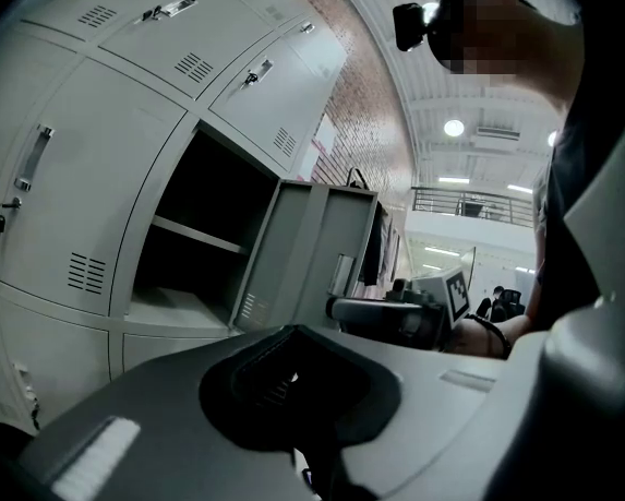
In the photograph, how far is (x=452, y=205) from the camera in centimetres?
347.8

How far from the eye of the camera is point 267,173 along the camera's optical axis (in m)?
0.403

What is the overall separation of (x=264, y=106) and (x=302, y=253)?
0.399 metres

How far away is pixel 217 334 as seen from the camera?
0.350 metres

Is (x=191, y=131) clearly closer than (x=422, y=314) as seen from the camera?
No

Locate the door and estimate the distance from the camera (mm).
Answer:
(308, 245), 379 mm

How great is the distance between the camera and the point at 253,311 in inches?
15.25

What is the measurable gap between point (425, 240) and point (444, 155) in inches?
96.44

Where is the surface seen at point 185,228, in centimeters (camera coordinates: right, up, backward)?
(-27.7, 4.9, -30.3)

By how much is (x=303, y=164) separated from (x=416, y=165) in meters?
5.016

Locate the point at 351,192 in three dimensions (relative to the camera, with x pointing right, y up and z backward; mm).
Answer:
(93, 136, -371)

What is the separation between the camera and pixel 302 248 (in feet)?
1.254

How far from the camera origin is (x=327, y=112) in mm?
1176

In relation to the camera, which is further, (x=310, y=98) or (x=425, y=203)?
(x=425, y=203)

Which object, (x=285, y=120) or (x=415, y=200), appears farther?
(x=415, y=200)

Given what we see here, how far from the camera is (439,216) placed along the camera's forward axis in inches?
136.01

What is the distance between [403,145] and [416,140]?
3.504ft

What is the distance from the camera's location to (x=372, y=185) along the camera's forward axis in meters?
2.064
